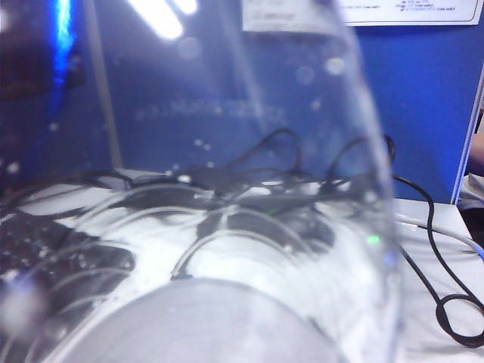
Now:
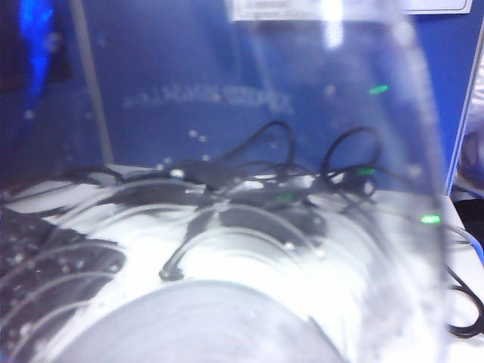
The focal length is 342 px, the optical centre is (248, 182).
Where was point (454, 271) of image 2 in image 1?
[462, 280]
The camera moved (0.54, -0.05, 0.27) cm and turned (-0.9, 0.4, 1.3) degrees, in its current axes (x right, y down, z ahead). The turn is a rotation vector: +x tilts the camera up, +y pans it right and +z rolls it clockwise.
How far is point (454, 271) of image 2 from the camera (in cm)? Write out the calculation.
Same point in image 1: (462, 280)
Lens distortion: small
Without the rotation = (462, 280) rotated by (0.9, -0.4, -1.3) degrees = (460, 269)
Shift in x = 460 − 454 = 6 px, too small to triangulate
Depth by eye ≈ 30.1 cm
